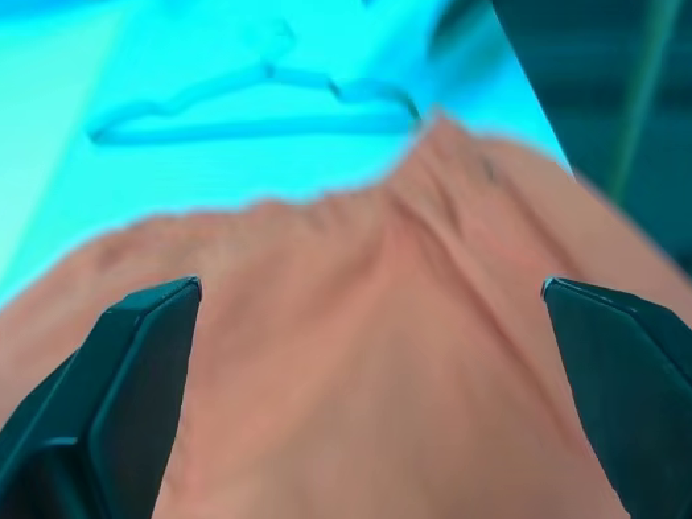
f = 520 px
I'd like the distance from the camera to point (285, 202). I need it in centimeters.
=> 32.7 cm
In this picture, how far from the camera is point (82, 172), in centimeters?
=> 41.2 cm
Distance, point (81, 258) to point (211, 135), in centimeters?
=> 14.3 cm
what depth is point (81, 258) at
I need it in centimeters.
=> 32.1 cm
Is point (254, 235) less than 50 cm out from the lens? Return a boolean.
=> true
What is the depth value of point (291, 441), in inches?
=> 8.6 in
